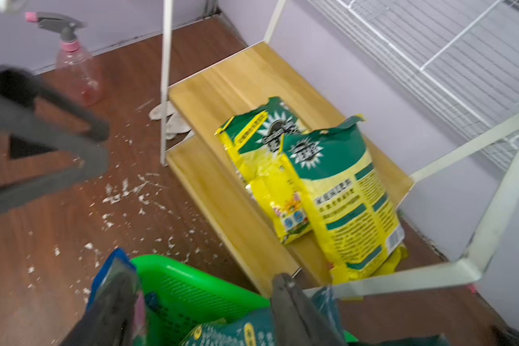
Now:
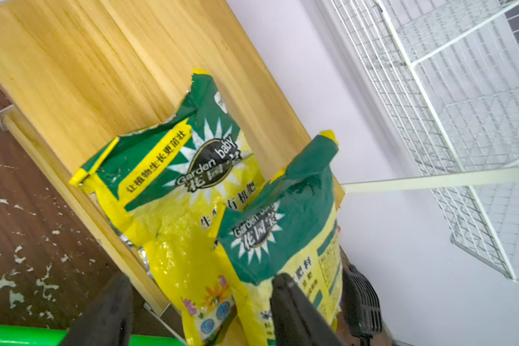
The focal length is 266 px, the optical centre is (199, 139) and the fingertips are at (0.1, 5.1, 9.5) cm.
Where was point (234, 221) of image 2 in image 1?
[290, 143]
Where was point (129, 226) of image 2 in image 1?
[241, 164]
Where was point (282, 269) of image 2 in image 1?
[327, 179]
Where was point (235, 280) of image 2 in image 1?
[297, 179]
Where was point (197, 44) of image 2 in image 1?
[272, 88]
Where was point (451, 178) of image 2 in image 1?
[487, 134]
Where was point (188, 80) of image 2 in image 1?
[266, 101]
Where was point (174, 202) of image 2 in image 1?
[263, 156]
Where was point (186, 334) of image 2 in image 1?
[276, 231]
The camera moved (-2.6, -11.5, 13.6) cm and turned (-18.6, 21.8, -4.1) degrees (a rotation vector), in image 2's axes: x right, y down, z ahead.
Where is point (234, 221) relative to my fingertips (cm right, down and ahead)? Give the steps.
Same point in image 1: (290, 143)
Lens distortion: small
With the camera's turn undone = (290, 143) rotated by (18.6, -21.8, 4.1) degrees = (189, 58)
Parallax in y = 58 - 221 = -163 px
Pixels from centre = 58 - 139 = -81 px
Depth = (focal length · move down - pixels from centre · move ahead) / parallax = (266 · (-11.5) - (-81) · 13.6) / (-163) = (-3059 - (-1101.6)) / (-163) = -1957.4 / (-163) = 12.0 cm
Right of the camera ≈ 1.6 cm
Down from the camera ≈ 3.4 cm
Offset = (right, down, depth) - fingertips = (1.6, 3.4, 12.0) - (0.1, 5.1, 9.5) = (1.5, -1.7, 2.5) cm
Between the fingers? no
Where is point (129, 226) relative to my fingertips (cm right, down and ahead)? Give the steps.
Same point in image 1: (241, 164)
Lens distortion: small
With the camera's turn undone = (241, 164) rotated by (18.6, -21.8, 4.1) degrees = (139, 74)
Parallax in y = 74 - 226 = -152 px
Pixels from centre = 74 - 139 = -65 px
Depth = (focal length · move down - pixels from centre · move ahead) / parallax = (266 · (-11.5) - (-65) · 13.6) / (-152) = (-3059 - (-884)) / (-152) = -2175 / (-152) = 14.3 cm
Right of the camera ≈ -3.8 cm
Down from the camera ≈ 4.4 cm
Offset = (right, down, depth) - fingertips = (-3.8, 4.4, 14.3) - (0.1, 5.1, 9.5) = (-3.9, -0.7, 4.8) cm
Between the fingers? no
